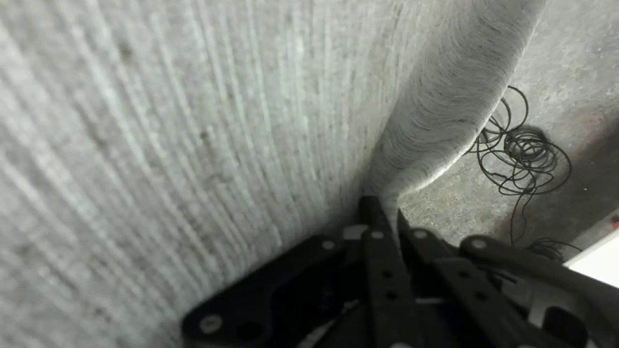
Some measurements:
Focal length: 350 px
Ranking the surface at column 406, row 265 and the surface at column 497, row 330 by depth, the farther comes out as the surface at column 406, row 265.
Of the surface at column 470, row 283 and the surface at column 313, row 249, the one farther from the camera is the surface at column 313, row 249.
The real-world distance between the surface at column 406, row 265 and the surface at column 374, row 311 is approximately 0.048m.
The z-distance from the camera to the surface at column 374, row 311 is 0.082m.
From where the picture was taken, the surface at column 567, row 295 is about 0.097m away.
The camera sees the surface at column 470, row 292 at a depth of 0.091m.
